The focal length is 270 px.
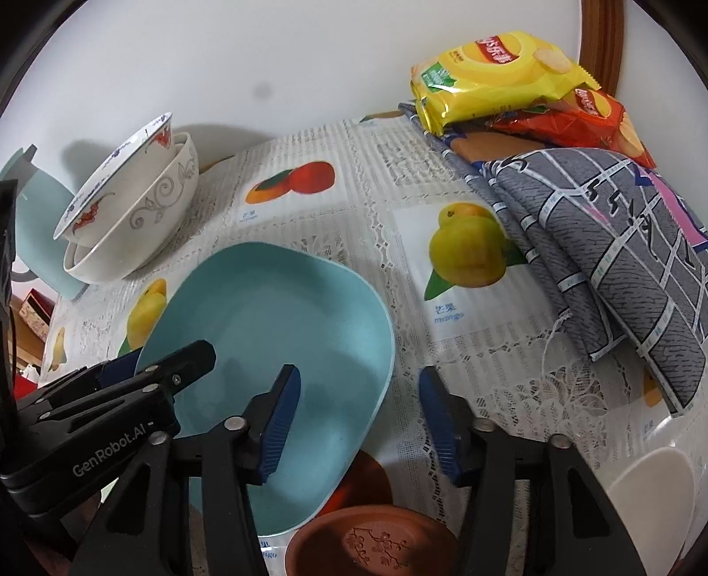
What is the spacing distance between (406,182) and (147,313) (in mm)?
235

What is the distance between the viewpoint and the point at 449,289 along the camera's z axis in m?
0.15

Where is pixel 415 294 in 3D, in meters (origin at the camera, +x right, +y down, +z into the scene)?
(0.032, -0.004, 0.153)

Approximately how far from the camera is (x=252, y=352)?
14.7cm

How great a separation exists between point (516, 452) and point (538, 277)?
0.385 ft

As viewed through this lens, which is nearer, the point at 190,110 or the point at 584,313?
the point at 584,313

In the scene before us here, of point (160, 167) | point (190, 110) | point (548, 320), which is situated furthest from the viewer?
point (190, 110)

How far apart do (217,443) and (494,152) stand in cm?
26.7

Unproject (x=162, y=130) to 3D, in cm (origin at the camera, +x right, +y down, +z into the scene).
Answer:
(-17.3, -15.0, 15.5)

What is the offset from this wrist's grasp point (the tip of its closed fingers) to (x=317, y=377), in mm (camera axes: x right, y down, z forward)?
(-22, 2, 6)

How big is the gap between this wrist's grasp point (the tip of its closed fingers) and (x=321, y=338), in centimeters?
3.0

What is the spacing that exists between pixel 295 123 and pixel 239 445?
0.35 metres

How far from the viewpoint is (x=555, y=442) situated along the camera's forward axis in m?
0.06

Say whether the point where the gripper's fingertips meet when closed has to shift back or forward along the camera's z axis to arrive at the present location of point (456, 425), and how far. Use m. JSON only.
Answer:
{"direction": "back", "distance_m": 0.053}

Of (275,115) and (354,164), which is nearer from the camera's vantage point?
(354,164)

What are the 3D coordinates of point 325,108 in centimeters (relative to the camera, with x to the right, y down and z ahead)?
(-4.2, -24.0, 27.5)

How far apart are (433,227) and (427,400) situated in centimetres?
11.3

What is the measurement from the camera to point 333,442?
0.12 meters

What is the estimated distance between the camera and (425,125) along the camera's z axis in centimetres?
20.8

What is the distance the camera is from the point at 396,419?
0.12m

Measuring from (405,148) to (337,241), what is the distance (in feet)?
0.43

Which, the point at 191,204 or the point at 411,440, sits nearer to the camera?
the point at 411,440

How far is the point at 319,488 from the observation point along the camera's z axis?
0.11 meters

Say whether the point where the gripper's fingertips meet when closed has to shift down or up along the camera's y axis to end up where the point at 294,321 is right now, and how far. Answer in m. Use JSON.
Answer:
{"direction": "up", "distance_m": 0.026}

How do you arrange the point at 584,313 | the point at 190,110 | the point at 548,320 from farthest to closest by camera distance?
the point at 190,110, the point at 548,320, the point at 584,313

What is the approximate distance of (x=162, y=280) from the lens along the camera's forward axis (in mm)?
183

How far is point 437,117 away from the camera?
0.19 metres
